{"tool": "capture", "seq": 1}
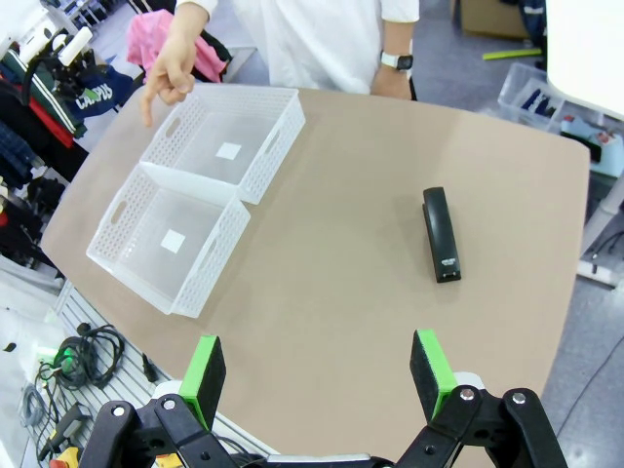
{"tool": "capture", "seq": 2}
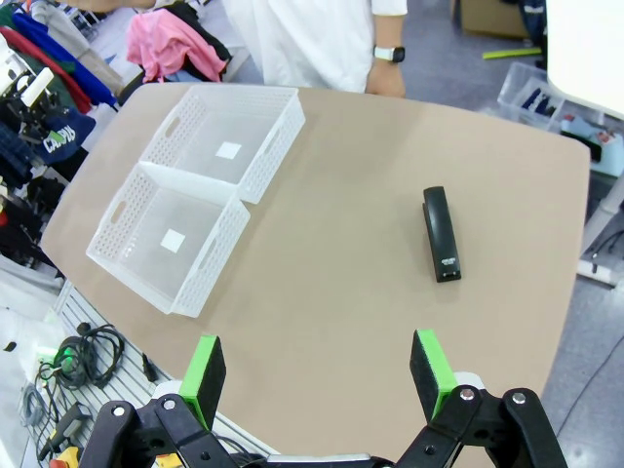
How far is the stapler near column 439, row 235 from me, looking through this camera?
16.6 inches

